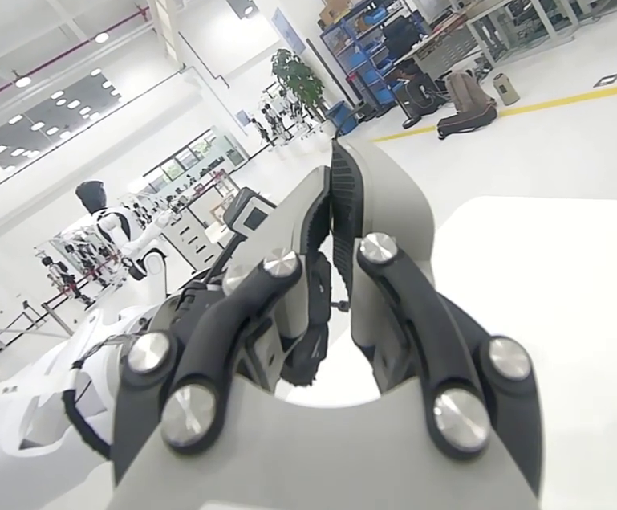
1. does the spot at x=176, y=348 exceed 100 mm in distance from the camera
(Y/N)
N
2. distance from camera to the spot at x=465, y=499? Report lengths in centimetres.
6.3
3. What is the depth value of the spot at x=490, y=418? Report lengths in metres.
0.073
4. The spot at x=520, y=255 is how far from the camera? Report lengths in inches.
22.7
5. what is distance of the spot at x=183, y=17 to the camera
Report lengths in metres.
5.540
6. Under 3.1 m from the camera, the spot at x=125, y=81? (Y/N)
N
